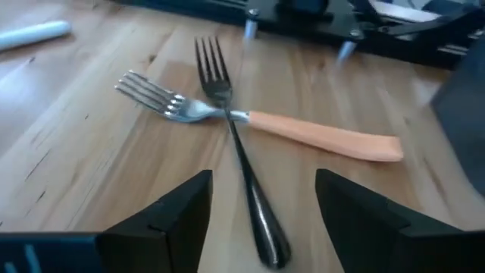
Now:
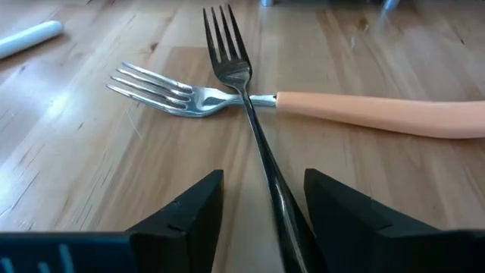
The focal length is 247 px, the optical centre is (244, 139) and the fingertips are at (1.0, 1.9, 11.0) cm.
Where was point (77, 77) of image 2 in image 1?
[84, 74]
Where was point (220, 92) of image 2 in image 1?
[206, 104]
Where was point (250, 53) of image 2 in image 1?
[232, 76]
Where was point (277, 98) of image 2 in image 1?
[249, 116]
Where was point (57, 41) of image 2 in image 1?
[64, 39]
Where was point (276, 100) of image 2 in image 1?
[249, 117]
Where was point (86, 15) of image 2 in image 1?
[91, 19]
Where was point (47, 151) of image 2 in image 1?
[57, 133]
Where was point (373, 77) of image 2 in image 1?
[323, 108]
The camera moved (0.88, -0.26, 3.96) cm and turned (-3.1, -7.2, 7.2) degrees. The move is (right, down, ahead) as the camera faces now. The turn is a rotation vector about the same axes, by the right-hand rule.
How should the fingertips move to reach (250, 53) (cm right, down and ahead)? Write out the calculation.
Match in image 1: (232, 76)
Lens distortion: small
Without the rotation = (232, 76) rotated by (3.1, 7.2, -7.2) degrees = (254, 62)
Parallax in y = 62 - 53 = 9 px, too small to triangulate
Depth by eye ≈ 16.2 cm
Right of the camera = (x - centre x) × depth / focal length = (250 - 244) × 16.2 / 247 = 0.4 cm
Down from the camera = (y - centre y) × depth / focal length = (53 - 139) × 16.2 / 247 = -5.6 cm
Offset = (right, down, depth) - fingertips = (0.4, -5.6, 16.2) - (1.0, 1.9, 11.0) = (-0.6, -7.5, 5.2) cm
Between the fingers? no
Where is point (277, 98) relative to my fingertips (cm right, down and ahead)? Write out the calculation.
Match in image 1: (249, 116)
Lens distortion: small
Without the rotation = (249, 116) rotated by (3.1, 7.2, -7.2) degrees = (277, 100)
Parallax in y = 100 - 98 = 2 px, too small to triangulate
Depth by eye ≈ 11.9 cm
Right of the camera = (x - centre x) × depth / focal length = (277 - 244) × 11.9 / 247 = 1.6 cm
Down from the camera = (y - centre y) × depth / focal length = (98 - 139) × 11.9 / 247 = -2.0 cm
Offset = (right, down, depth) - fingertips = (1.6, -2.0, 11.9) - (1.0, 1.9, 11.0) = (0.6, -3.9, 0.9) cm
Between the fingers? no
